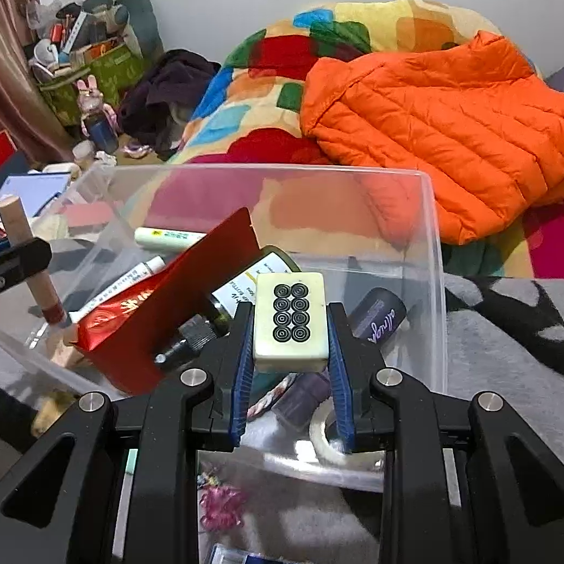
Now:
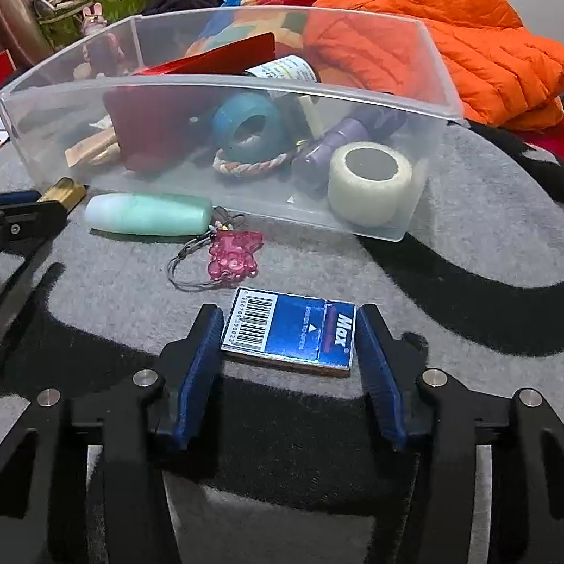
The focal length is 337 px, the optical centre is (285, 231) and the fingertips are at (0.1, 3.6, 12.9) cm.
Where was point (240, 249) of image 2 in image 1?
[225, 503]
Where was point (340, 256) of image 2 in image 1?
[319, 508]
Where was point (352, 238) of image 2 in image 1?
[332, 489]
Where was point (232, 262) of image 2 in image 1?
[219, 515]
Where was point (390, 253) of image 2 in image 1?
[369, 504]
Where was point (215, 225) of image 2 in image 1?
[202, 477]
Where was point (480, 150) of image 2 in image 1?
[487, 346]
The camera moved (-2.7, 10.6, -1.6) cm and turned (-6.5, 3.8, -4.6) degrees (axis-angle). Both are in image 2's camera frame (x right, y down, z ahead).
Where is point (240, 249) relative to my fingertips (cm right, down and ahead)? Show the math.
In image 1: (225, 503)
Lens distortion: too large to triangulate
Depth ≈ 14.8 cm
Right of the camera = (x - centre x) · depth / focal length = (240 - 285) · 14.8 / 337 = -2.0 cm
Down from the camera = (y - centre y) · depth / focal length = (249 - 231) · 14.8 / 337 = 0.8 cm
Offset = (right, down, depth) - fingertips = (-2.0, 0.8, 14.8) - (0.1, 3.6, 12.9) = (-2.1, -2.8, 1.9) cm
Would the fingertips close on that exact spot? no
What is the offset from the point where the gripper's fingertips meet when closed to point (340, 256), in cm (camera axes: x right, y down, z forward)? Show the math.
In image 1: (319, 508)
Lens distortion: too large to triangulate
Depth ≈ 14.8 cm
Right of the camera = (x - centre x) · depth / focal length = (340 - 285) · 14.8 / 337 = 2.4 cm
Down from the camera = (y - centre y) · depth / focal length = (256 - 231) · 14.8 / 337 = 1.1 cm
Offset = (right, down, depth) - fingertips = (2.4, 1.1, 14.8) - (0.1, 3.6, 12.9) = (2.3, -2.5, 1.9) cm
Would the fingertips close on that exact spot? no
